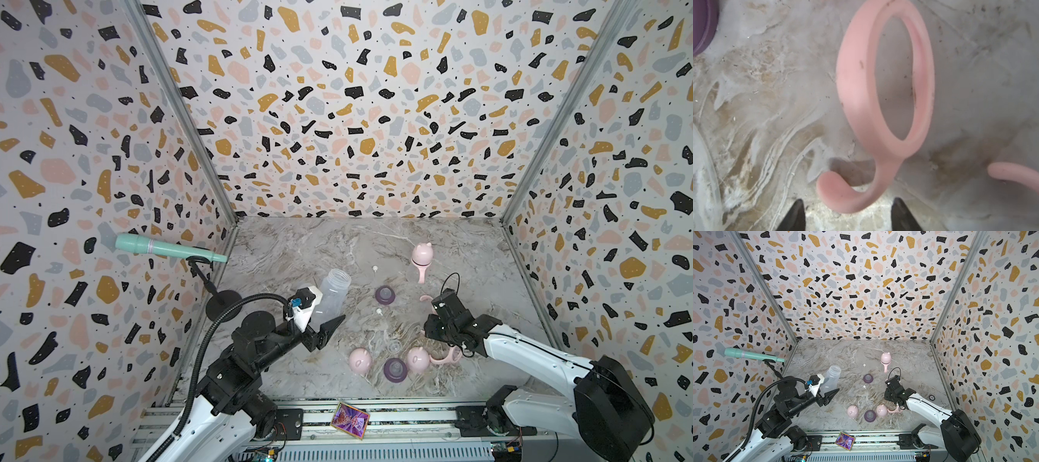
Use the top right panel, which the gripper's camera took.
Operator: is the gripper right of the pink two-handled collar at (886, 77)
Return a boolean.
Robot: False
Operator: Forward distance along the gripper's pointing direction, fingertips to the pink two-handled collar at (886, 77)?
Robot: Roughly 5.8 cm
